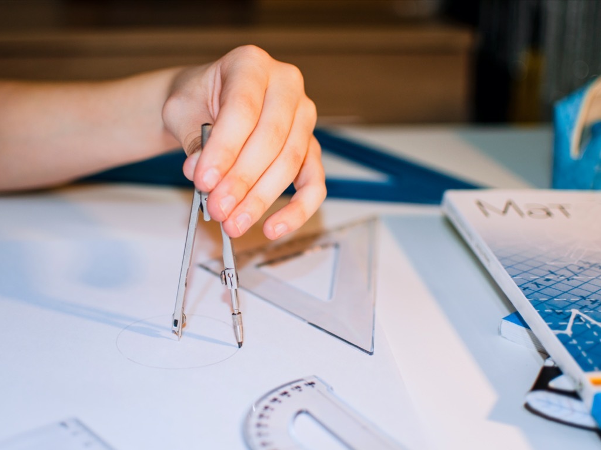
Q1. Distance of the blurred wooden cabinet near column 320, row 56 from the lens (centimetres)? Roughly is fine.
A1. 125 centimetres

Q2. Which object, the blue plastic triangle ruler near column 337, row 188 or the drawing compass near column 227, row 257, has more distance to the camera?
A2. the blue plastic triangle ruler

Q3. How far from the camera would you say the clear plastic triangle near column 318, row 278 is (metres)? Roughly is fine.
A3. 0.61 metres

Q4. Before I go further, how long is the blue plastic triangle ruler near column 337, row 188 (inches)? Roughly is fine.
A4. 12 inches

